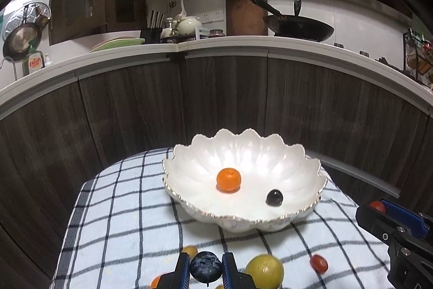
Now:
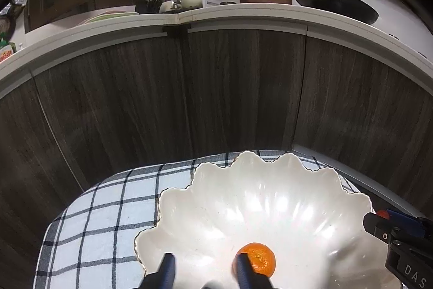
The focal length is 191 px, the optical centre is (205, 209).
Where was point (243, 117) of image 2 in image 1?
[227, 120]
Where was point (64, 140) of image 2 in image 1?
[96, 130]
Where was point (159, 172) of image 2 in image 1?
[168, 150]
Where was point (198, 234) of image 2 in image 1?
[195, 170]
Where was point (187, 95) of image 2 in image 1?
[184, 106]
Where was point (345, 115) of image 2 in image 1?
[300, 108]
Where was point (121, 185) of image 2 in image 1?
[142, 157]
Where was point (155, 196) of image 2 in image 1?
hidden
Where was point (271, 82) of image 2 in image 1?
[245, 92]
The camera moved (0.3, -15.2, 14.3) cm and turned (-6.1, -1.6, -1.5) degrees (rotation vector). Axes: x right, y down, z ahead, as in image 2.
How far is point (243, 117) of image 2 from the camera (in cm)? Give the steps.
Same point in image 1: (227, 120)
Lens distortion: too large to triangulate
Depth ~ 51.8 cm
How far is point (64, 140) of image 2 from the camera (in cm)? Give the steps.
Same point in image 1: (96, 130)
Lens distortion: too large to triangulate
Depth ~ 33.1 cm
